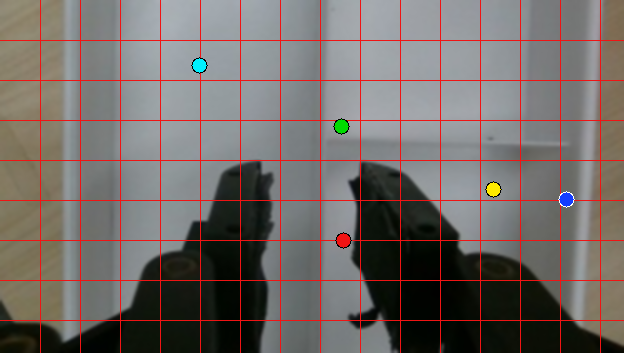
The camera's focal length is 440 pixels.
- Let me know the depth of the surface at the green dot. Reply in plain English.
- From the viewpoint of this photo, the surface at the green dot is 16.1 cm away.
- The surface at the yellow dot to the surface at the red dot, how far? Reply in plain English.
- distance from the surface at the yellow dot to the surface at the red dot is roughly 5.8 cm
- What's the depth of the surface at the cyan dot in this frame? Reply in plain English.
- The surface at the cyan dot appears at a camera distance of 15.6 cm.
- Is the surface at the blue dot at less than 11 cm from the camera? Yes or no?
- no
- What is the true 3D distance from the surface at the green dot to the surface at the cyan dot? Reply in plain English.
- Between the surface at the green dot and the surface at the cyan dot, the distance is 5.6 cm.
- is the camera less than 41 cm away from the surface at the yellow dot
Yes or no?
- yes
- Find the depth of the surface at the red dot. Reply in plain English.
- By my estimate, the surface at the red dot is 16.3 cm from the camera.
